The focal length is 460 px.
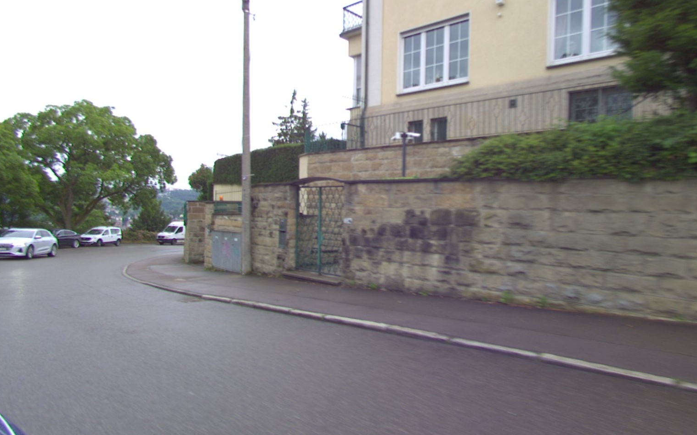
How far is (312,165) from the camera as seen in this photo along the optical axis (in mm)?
16472

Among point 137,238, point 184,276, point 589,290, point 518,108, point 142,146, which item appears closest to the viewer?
point 589,290

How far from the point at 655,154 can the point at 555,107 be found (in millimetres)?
6070

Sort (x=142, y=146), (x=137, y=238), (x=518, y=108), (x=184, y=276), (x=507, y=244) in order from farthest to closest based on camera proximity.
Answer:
(x=137, y=238) > (x=142, y=146) > (x=184, y=276) > (x=518, y=108) > (x=507, y=244)

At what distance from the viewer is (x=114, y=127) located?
4807 centimetres

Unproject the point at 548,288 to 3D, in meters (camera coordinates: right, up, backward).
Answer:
(3.31, -1.14, -7.38)

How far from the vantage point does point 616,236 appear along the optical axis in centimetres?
669

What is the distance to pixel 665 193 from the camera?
6.26 m

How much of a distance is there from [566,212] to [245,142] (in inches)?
365

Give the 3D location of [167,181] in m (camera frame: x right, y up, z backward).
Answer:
(-20.09, 3.86, -52.61)

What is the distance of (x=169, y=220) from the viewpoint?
66.2m

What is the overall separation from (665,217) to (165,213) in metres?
68.0

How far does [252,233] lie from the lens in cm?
1370

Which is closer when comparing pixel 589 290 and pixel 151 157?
pixel 589 290

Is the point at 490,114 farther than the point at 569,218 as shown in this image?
Yes

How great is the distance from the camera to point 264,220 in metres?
13.4

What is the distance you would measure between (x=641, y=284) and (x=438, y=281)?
353 centimetres

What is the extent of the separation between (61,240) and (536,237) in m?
29.9

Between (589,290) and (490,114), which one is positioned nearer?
(589,290)

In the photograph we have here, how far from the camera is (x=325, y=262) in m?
13.6

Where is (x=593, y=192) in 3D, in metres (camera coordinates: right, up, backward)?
(3.86, 0.38, -6.97)

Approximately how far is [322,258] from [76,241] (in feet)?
119

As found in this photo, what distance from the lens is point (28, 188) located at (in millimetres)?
34509
